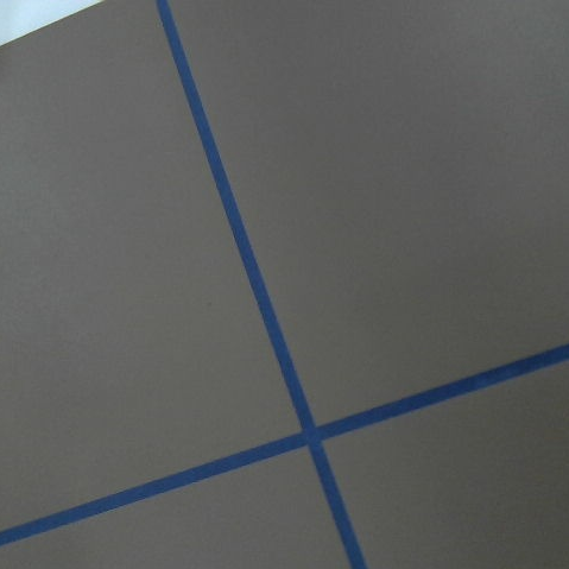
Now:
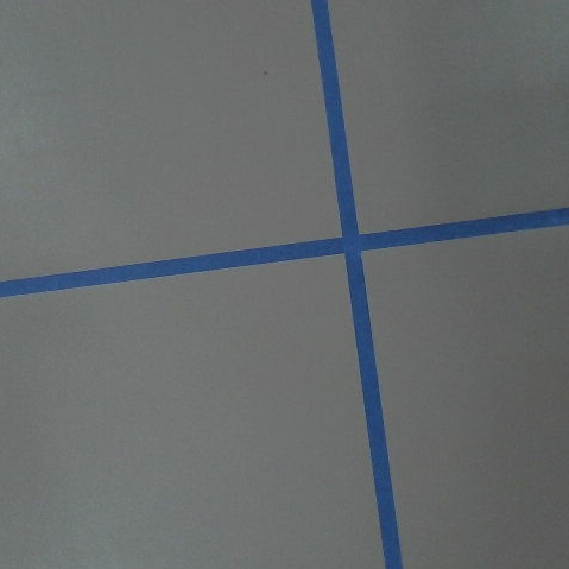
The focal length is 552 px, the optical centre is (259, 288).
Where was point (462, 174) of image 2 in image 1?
[392, 356]
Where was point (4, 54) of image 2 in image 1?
[0, 327]
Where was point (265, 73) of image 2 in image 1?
[211, 302]
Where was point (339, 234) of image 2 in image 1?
[299, 429]
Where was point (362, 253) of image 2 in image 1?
[323, 442]
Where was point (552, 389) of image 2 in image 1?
[520, 539]
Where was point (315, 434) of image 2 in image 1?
out of view
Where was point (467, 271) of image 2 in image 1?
[417, 442]
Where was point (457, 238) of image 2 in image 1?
[401, 414]
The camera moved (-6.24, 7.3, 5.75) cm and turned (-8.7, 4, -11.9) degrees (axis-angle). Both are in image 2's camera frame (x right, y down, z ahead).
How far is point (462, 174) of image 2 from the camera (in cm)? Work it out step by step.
Match in image 1: (392, 356)
Lens distortion: small
With the camera's turn undone = (392, 356) rotated by (8.7, -4, 11.9) degrees = (343, 293)
Shift in x = 343 − 462 = -119 px
Pixels from centre = 343 − 259 = 84 px
Depth = (focal length × move right − pixels from centre × move ahead) ÷ shift = (552 × (-6.24) − 84 × 5.75) ÷ (-119) = (-3444.48 − 483) ÷ (-119) = -3927.48 ÷ (-119) = 33.0 cm
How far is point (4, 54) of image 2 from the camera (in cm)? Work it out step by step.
Match in image 1: (0, 327)
Lens distortion: small
With the camera's turn undone = (0, 327) rotated by (8.7, -4, 11.9) degrees = (-45, 183)
Shift in y = 183 − 54 = 129 px
Pixels from centre = 183 − 288 = -105 px
Depth = (focal length × move down − pixels from centre × move ahead) ÷ shift = (552 × 7.3 − (-105) × 5.75) ÷ 129 = (4029.6 − (-603.75)) ÷ 129 = 4633.35 ÷ 129 = 35.9 cm
